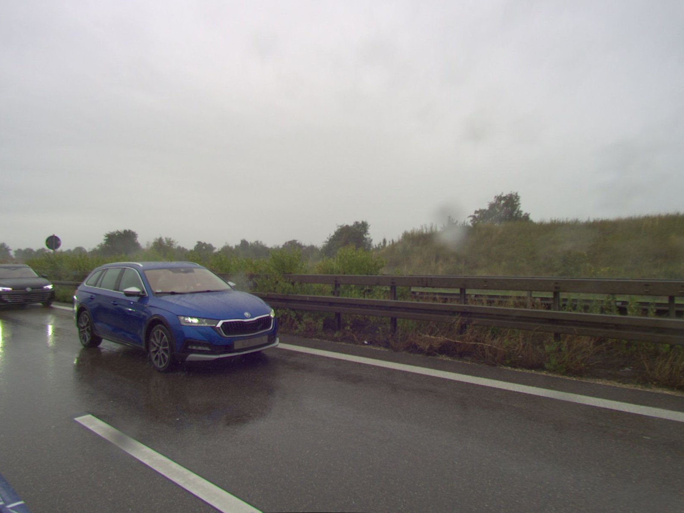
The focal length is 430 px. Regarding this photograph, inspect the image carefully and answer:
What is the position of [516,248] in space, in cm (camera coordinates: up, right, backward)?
(59, 1355, -3403)

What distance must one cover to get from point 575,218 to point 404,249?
13758 mm

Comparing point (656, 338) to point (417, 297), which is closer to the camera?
point (656, 338)

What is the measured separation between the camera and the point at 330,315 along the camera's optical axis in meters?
9.38

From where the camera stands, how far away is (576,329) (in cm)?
583

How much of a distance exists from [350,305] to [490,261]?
27.0 metres

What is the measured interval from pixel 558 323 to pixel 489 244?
3104cm

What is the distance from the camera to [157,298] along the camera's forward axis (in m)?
5.98

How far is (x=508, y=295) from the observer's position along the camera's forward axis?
29.9 ft

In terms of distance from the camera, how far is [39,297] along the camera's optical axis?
14.1 metres

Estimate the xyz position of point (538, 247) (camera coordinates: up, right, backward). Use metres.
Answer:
(0.70, 14.88, -33.21)

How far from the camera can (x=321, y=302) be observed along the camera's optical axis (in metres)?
8.61

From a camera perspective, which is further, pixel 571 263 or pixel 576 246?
pixel 576 246

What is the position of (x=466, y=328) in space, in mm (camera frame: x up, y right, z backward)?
(-1317, 2331, -8149)

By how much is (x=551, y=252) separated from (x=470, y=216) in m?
46.3

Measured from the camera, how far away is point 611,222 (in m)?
33.2

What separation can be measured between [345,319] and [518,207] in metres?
72.0

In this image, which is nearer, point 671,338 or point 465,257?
point 671,338

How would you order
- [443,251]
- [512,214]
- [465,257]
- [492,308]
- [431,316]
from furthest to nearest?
[512,214], [443,251], [465,257], [492,308], [431,316]

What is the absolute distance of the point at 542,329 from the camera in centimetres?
608

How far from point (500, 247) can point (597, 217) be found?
741 cm

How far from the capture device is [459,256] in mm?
34988

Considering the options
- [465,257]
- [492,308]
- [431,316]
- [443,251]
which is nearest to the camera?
[431,316]
